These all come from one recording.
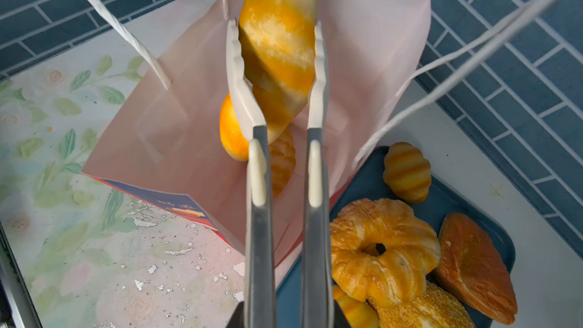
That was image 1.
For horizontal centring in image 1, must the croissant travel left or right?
left
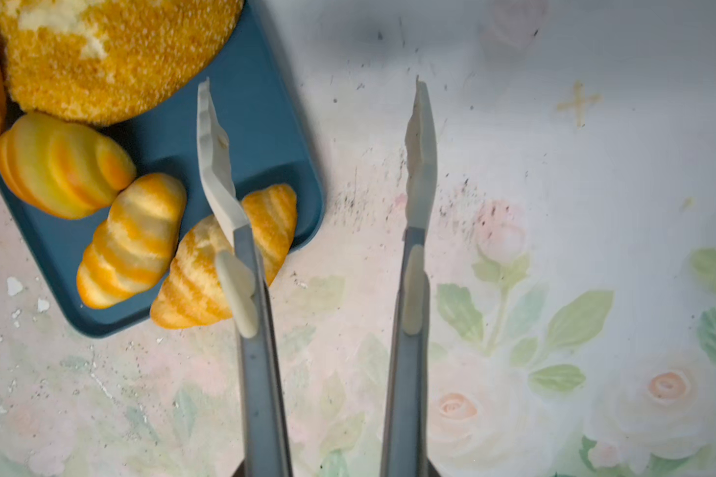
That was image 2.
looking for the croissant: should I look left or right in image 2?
left
